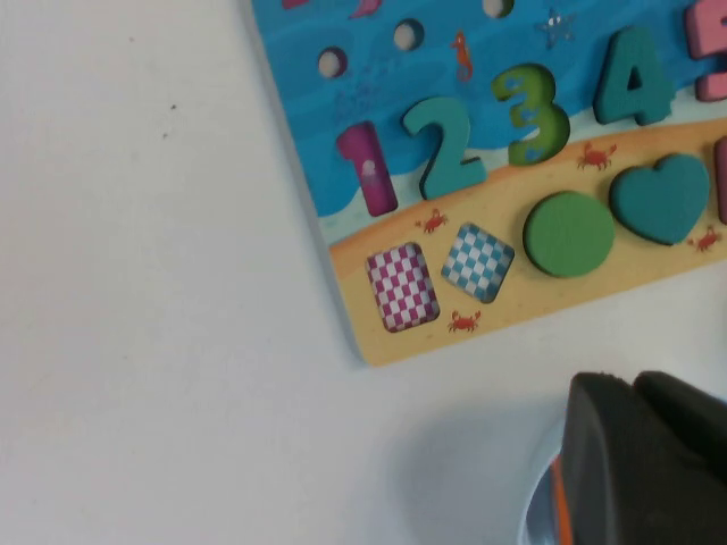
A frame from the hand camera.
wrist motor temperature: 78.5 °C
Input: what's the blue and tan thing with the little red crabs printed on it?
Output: It's a children's puzzle board with number and shape pieces.
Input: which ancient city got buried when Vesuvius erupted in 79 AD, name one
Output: Pompeii was buried by the eruption of Vesuvius in 79 AD.
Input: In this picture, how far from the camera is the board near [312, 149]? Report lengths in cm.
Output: 27.6
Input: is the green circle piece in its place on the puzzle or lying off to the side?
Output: The green circle is on the puzzle board, not off to the side.
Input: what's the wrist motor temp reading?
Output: The wrist motor temperature reads 78.5 °C.
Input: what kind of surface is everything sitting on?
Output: A plain white surface
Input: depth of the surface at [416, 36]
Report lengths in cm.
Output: 27.2
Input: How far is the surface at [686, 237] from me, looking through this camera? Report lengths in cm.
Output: 27.4
